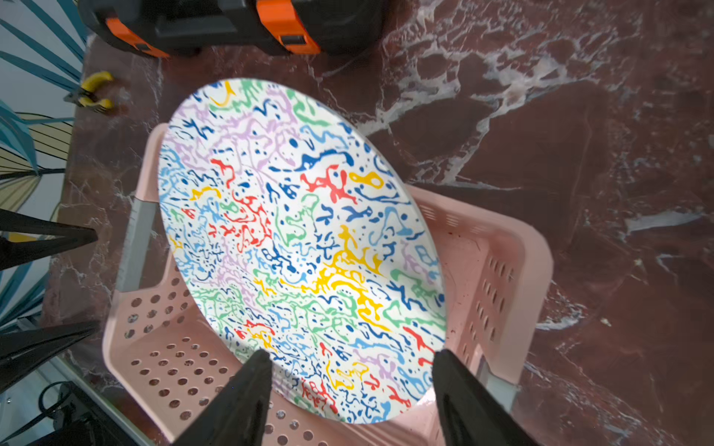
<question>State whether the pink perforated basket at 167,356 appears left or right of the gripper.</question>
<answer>My answer: left.</answer>
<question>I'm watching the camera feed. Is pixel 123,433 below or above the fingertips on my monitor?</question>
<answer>Pixel 123,433 appears below the fingertips in the image.</answer>
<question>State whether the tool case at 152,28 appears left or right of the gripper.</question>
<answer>My answer: left.</answer>
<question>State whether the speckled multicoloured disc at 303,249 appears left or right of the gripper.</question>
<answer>My answer: left.</answer>
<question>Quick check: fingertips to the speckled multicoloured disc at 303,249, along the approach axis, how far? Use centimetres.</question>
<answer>Close to 7.7 cm.</answer>
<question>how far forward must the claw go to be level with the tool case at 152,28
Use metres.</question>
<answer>0.262 m more.</answer>
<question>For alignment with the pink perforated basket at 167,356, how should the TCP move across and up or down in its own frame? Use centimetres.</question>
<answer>It's 17.9 cm to the left and 13.2 cm down in the gripper's frame.</answer>
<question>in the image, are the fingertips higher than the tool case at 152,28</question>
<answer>No.</answer>
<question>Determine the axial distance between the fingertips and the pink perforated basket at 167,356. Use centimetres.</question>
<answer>9.8 cm along the approach axis.</answer>
